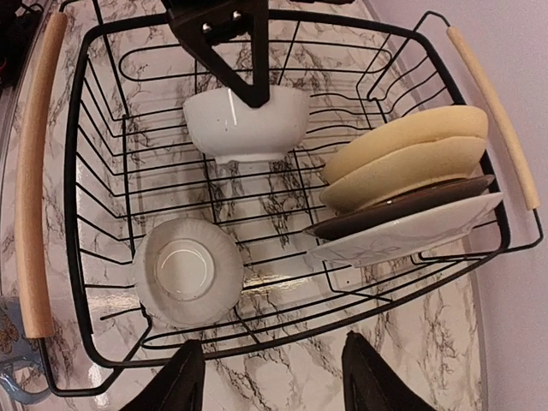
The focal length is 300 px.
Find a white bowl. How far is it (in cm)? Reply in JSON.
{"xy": [229, 130], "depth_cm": 20.8}
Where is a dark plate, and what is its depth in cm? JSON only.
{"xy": [429, 197], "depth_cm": 18.4}
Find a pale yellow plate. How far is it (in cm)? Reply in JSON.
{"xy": [417, 166], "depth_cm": 21.9}
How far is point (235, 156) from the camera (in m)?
0.23
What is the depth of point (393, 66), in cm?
51.6
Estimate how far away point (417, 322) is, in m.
0.37
